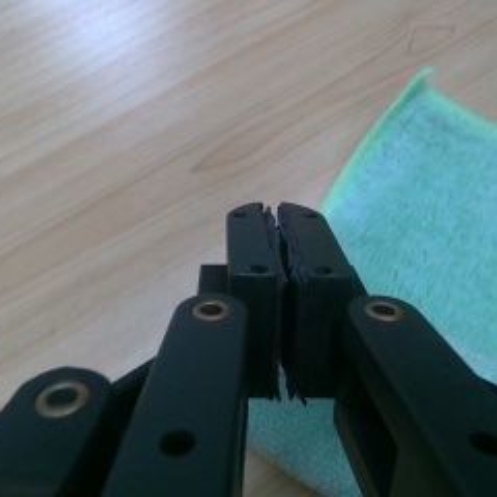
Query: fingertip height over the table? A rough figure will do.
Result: 55 mm
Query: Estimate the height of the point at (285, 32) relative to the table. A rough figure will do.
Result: 0 mm
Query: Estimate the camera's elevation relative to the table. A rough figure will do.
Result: 160 mm
